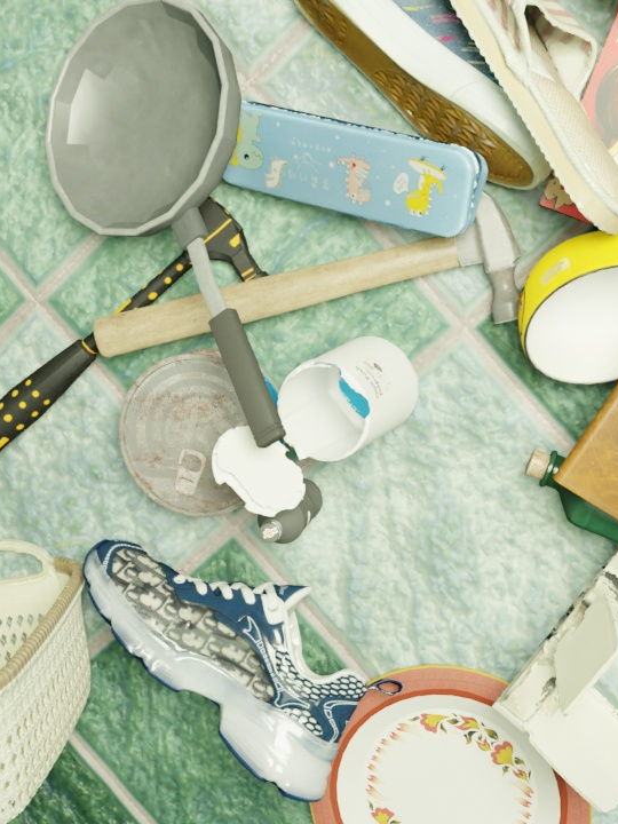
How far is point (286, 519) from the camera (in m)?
0.78
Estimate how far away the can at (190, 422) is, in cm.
83.9
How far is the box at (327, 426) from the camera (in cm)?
76.3
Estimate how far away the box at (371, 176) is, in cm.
75.4
